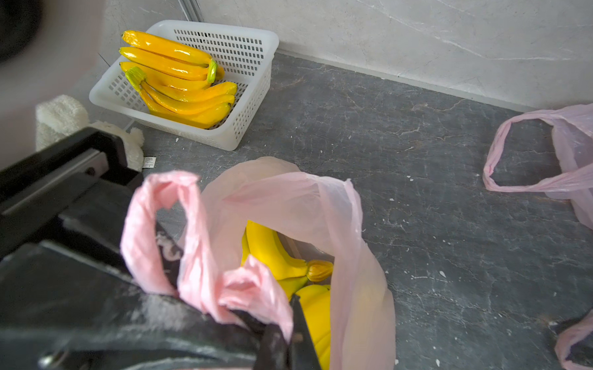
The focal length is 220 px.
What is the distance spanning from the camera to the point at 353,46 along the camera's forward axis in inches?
20.38

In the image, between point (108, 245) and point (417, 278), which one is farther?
point (417, 278)

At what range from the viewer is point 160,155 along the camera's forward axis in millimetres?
484

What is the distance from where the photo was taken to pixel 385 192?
0.39 meters

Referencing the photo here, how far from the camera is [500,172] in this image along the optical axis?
382 millimetres

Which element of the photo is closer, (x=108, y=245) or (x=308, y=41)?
(x=108, y=245)

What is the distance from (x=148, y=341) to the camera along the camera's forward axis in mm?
65

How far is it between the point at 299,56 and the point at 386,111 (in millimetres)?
265

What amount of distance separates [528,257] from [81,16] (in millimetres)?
497

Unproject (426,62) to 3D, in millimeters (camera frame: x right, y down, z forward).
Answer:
(272, -240, 472)

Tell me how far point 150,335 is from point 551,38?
594 mm

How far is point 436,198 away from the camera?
378mm

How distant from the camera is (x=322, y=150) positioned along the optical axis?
443mm

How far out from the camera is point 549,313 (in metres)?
0.30

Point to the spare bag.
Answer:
(590, 134)

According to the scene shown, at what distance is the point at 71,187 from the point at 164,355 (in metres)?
0.07

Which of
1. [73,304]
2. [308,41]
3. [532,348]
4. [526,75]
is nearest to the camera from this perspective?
[73,304]

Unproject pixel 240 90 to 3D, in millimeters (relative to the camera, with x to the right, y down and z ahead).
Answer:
(-135, -212, 532)
